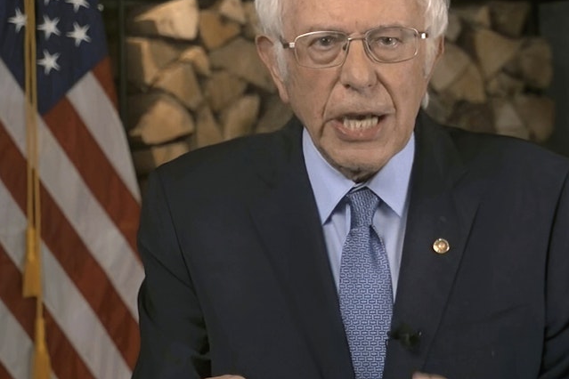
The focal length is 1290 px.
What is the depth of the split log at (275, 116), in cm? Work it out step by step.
Endpoints: (275, 95), (263, 132)
True size ≈ 10.4 cm
Apparent size = √((275 - 263)² + (132 - 95)²) = 39 px
Distance from the camera = focal length × true size / apparent size = 1290 × 10.4 / 39 = 344.0 cm
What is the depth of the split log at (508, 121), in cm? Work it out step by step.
Endpoints: (492, 99), (528, 139)
True size ≈ 15.9 cm
Apparent size = √((528 - 492)² + (139 - 99)²) = 54 px
Distance from the camera = focal length × true size / apparent size = 1290 × 15.9 / 54 = 379.8 cm
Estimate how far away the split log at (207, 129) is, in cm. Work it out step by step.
Endpoints: (205, 104), (205, 146)
True size ≈ 10.6 cm
Apparent size = 146 - 104 = 42 px
Distance from the camera = focal length × true size / apparent size = 1290 × 10.6 / 42 = 325.6 cm
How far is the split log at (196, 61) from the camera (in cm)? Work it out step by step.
Endpoints: (181, 53), (210, 73)
True size ≈ 9.1 cm
Apparent size = √((210 - 181)² + (73 - 53)²) = 35 px
Distance from the camera = focal length × true size / apparent size = 1290 × 9.1 / 35 = 335.4 cm
